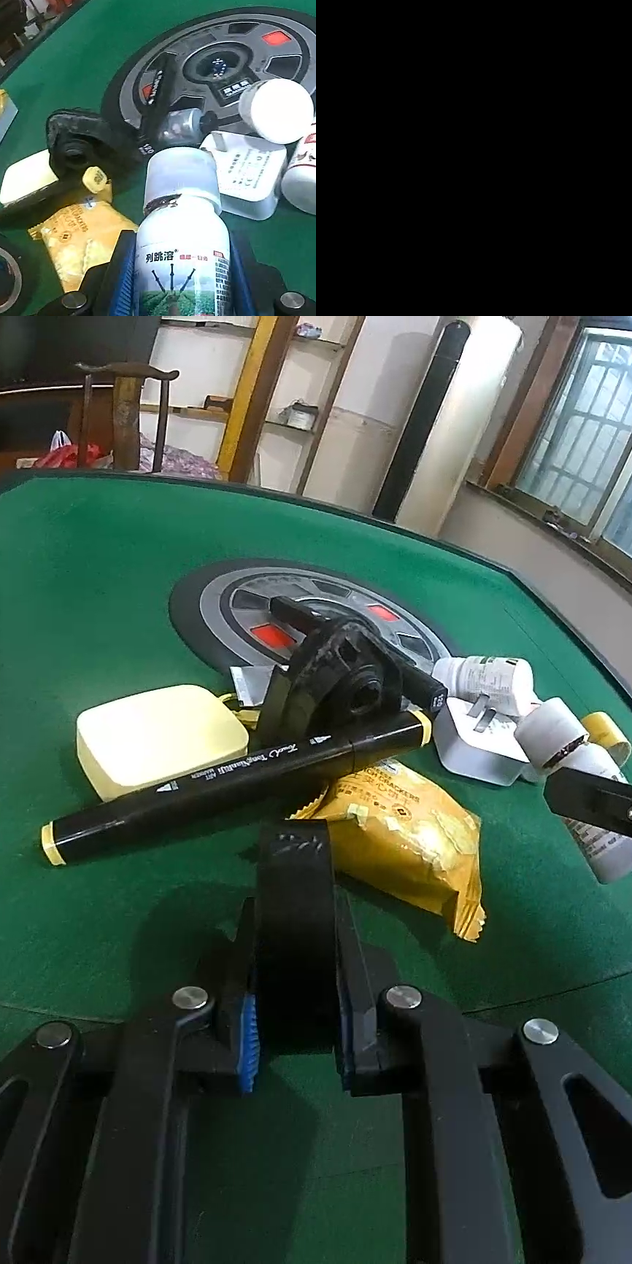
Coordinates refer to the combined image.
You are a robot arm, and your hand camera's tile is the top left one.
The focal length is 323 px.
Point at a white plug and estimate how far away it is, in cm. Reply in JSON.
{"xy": [249, 177], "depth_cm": 17.3}
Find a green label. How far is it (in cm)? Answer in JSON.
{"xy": [184, 275], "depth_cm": 9.8}
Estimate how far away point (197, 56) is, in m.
0.302
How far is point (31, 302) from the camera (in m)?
0.189
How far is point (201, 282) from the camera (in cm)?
9.7
